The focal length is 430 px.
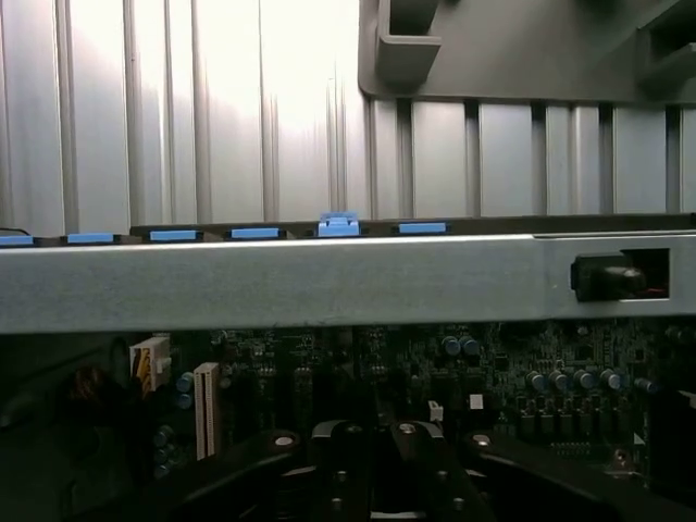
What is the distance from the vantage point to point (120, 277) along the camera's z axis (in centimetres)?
8.3

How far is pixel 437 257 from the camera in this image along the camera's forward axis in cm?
8.3

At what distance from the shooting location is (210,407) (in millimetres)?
222

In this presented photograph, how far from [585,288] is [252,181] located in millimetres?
201

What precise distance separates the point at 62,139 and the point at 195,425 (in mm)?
182

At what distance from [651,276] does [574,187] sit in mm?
188

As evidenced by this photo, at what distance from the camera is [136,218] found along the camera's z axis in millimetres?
247

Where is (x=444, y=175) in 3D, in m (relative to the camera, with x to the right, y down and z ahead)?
(0.057, -0.053, 0.249)

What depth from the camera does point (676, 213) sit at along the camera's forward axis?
25.0 cm

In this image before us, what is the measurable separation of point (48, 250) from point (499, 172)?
0.751ft

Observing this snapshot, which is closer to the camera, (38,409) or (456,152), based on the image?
(38,409)

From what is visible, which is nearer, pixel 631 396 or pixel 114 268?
pixel 114 268

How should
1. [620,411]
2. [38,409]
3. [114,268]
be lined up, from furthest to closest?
[620,411]
[38,409]
[114,268]

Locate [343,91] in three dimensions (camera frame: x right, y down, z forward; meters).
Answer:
(-0.002, -0.102, 0.248)

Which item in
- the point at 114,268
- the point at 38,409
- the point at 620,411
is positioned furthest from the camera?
the point at 620,411

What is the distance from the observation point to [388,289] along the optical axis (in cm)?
8.3

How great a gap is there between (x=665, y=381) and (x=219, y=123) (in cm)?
28.9

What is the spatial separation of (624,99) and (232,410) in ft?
0.939

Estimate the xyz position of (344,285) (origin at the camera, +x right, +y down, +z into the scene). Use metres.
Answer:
(-0.001, 0.004, 0.083)

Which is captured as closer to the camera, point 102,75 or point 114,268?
point 114,268

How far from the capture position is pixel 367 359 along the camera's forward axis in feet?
0.766

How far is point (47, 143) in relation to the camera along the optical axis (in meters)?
0.247

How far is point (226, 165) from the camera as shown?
0.248 m
